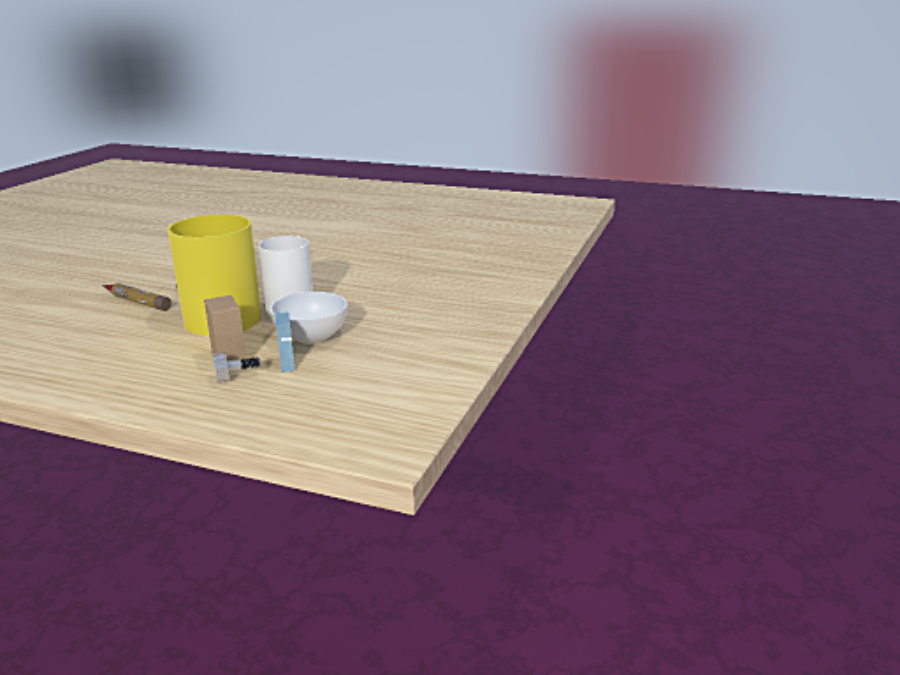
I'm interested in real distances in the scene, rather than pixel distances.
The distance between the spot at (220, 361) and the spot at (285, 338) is 2.6 in.
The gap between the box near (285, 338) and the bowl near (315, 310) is 0.3 in.
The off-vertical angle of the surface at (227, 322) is 0 deg.
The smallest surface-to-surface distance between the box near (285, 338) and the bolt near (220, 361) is 0.8 in.
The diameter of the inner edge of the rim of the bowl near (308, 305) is 3.1 in.
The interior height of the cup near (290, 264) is 3.2 in.
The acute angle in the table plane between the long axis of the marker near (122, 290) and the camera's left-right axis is 33 deg.
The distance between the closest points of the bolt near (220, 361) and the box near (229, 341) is 0.3 in.
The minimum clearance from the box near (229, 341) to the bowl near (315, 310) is 1.5 in.
